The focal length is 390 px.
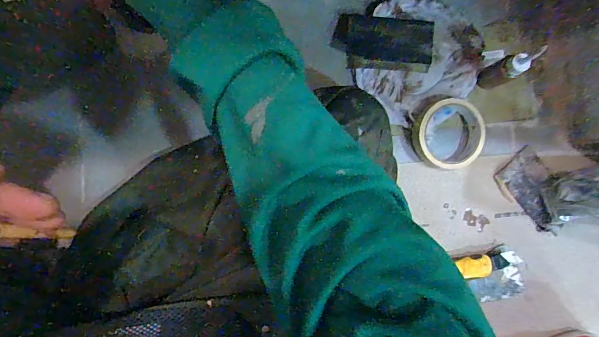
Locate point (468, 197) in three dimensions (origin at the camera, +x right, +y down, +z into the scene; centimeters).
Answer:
(24.7, 4.2, 57.2)

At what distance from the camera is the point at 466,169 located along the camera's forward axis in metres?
0.56

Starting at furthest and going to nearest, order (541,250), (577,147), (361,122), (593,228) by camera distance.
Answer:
(541,250) > (593,228) > (577,147) > (361,122)

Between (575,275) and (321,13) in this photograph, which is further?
(575,275)

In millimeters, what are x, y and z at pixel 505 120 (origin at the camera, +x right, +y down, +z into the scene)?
(303, -71, 577)

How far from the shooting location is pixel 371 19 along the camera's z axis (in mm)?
545

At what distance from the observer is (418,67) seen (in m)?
0.54

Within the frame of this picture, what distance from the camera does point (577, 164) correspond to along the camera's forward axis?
513mm

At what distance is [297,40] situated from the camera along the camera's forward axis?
560 mm

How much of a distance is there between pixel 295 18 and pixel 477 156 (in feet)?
1.05

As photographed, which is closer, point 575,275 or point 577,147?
point 577,147

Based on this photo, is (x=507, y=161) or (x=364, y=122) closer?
(x=364, y=122)

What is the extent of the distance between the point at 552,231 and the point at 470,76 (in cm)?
25.6

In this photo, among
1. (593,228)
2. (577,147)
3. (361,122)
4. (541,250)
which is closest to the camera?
(361,122)

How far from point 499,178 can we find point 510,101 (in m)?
0.11

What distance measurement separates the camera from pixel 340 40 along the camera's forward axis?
0.56 meters

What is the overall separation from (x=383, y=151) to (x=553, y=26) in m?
0.31

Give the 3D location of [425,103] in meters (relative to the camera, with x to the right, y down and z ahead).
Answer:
(0.176, -0.091, 0.545)

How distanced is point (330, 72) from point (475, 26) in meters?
0.21

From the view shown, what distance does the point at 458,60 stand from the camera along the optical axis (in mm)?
552

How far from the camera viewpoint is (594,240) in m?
0.60

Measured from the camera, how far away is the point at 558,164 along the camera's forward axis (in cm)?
53.6
